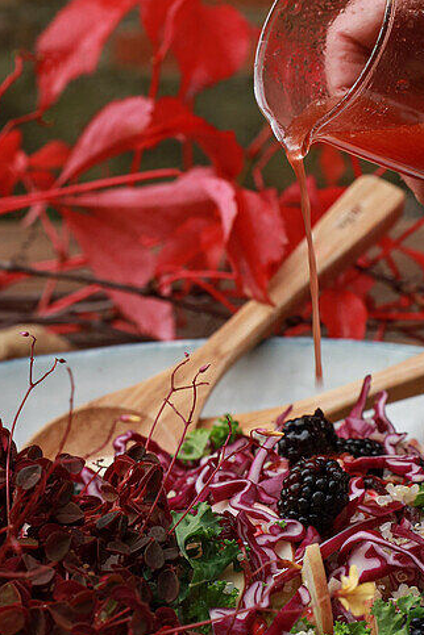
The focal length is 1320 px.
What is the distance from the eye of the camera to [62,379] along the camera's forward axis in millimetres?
1078

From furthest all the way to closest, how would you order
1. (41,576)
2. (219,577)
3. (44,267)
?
(44,267)
(219,577)
(41,576)

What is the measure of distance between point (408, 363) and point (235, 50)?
348 mm

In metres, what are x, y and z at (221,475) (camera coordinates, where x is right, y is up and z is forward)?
(0.01, -0.10, 0.86)

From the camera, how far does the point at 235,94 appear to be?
2.64 m

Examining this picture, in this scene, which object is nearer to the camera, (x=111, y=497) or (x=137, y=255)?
(x=111, y=497)

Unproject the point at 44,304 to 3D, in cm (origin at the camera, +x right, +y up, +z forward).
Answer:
(-17, 1, 134)

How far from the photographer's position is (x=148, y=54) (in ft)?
8.32

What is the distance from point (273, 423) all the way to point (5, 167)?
15.9 inches

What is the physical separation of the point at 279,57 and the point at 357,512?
33 cm

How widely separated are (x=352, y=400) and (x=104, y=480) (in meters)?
0.29

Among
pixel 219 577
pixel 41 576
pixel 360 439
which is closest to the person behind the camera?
pixel 41 576

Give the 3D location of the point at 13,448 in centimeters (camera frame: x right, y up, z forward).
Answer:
(-10, -7, 69)

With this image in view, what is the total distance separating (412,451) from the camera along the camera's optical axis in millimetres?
893

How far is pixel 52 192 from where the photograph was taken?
3.61 feet

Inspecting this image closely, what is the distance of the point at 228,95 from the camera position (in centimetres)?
265

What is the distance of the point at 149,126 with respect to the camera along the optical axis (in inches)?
44.8

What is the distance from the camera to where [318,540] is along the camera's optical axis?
755 millimetres

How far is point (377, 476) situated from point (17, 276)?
2.23 feet

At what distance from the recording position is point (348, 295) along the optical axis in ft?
3.85

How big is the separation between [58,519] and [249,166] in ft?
6.91

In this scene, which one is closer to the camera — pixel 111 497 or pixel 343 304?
pixel 111 497
